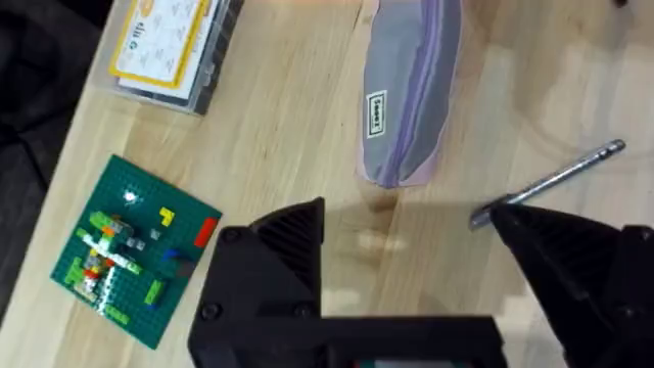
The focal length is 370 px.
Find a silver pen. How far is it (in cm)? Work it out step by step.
Pixel: (594, 157)
Edge pixels: (469, 222), (622, 140)
Apparent size = sqrt((622 - 469)^2 + (222 - 140)^2) = 174 px
True size ≈ 14.7 cm
Depth = focal length * true size / apparent size = 370 * 14.7 / 174 = 31.3 cm
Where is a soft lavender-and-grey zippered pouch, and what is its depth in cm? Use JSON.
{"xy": [416, 25], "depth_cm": 29.5}
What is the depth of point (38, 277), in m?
0.445
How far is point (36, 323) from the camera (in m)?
0.436
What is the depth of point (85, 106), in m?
0.468
